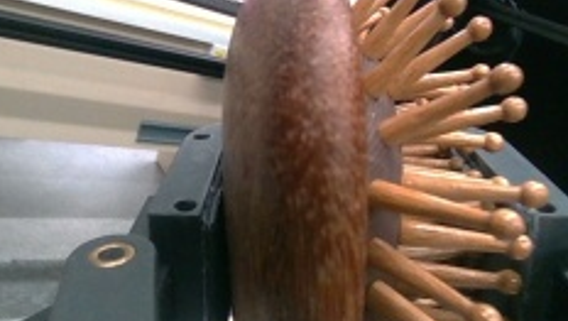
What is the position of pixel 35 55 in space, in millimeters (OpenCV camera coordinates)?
(-589, -250, 1245)

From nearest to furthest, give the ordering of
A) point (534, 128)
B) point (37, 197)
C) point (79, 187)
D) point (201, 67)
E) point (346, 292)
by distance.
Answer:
point (346, 292) < point (201, 67) < point (534, 128) < point (37, 197) < point (79, 187)

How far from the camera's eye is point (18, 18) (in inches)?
35.17

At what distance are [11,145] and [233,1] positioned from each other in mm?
955

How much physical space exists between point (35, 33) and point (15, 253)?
29.35 inches

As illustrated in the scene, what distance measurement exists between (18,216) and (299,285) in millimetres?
1689

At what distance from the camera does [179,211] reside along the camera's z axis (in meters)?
0.079

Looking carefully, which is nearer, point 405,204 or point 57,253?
point 405,204

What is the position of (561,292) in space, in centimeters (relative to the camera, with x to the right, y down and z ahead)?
(4.1, 1.9, 7.8)

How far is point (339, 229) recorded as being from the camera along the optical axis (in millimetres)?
64

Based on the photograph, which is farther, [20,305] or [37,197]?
[37,197]

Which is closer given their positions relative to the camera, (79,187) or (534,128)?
(534,128)

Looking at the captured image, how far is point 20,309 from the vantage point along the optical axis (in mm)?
1287

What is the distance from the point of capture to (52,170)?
1.851 meters

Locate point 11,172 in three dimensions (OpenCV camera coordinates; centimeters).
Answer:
(-89.6, 3.9, 174.2)

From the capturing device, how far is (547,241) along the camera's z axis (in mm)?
78

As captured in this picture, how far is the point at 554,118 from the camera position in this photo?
1290 mm

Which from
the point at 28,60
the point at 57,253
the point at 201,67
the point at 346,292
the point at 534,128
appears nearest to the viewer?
the point at 346,292

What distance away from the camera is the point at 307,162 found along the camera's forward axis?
64 mm

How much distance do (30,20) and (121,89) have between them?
49.7 centimetres

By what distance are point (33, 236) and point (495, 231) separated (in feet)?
5.332

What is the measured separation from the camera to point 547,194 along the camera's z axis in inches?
3.16

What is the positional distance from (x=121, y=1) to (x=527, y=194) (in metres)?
1.302
